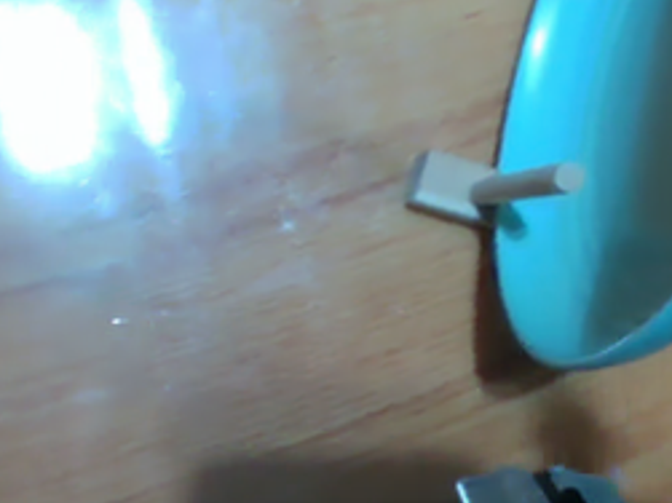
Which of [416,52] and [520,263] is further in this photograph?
[416,52]

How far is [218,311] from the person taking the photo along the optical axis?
0.421m

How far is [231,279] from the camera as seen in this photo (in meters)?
0.422

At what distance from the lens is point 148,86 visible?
0.417m

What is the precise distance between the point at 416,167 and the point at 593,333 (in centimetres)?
9.8

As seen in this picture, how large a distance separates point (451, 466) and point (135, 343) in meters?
0.120

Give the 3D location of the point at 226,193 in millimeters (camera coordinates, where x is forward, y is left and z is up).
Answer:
(421, 38, 20)

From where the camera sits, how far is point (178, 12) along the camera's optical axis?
16.47 inches

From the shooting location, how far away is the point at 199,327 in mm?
420

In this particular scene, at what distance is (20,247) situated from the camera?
16.21 inches

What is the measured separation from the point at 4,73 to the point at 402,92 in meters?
0.138

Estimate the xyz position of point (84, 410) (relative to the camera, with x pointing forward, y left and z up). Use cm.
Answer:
(41.5, 8.6, -5.5)

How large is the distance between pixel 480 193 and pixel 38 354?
0.523 ft

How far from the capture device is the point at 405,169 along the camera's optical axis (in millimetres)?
430

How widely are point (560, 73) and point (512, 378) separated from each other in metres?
0.109

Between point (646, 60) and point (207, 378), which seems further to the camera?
point (207, 378)

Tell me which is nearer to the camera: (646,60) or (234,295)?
(646,60)

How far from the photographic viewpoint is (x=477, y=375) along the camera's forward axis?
434mm

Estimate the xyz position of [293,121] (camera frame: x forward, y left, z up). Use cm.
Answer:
(42.4, 1.5, 4.6)

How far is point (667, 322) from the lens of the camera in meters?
0.272

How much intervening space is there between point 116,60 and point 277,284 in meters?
0.095
